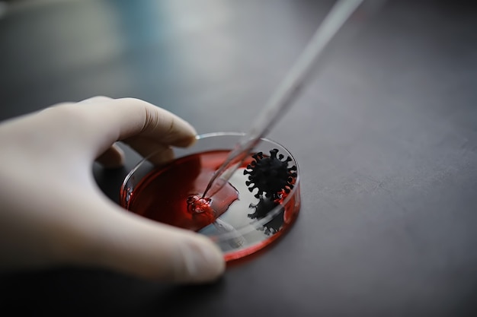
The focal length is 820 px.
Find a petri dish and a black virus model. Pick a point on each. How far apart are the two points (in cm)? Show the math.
Petri dish: pixel (229, 207), depth ≈ 43.1 cm
Black virus model: pixel (270, 175), depth ≈ 42.1 cm
Gap in the image plane ≈ 2.7 cm
Depth gap = 43.1 − 42.1 = 1.0 cm
Distance = √(gap in the image plane² + depth gap²) = √(2.7² + 1.0²) = 2.9 cm
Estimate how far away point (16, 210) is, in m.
0.369
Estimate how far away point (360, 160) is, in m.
0.457
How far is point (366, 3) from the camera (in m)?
0.376
